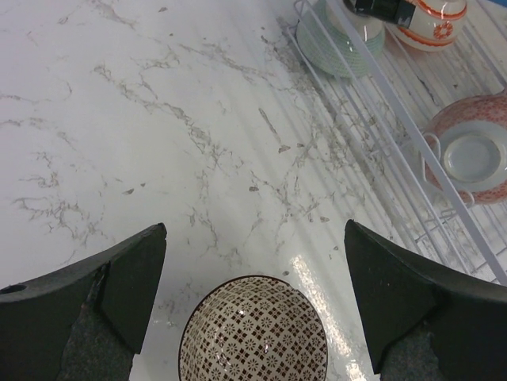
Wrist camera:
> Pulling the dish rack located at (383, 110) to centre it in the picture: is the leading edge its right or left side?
left
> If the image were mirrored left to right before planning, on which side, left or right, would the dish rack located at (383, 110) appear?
left
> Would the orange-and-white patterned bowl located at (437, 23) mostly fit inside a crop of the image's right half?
yes
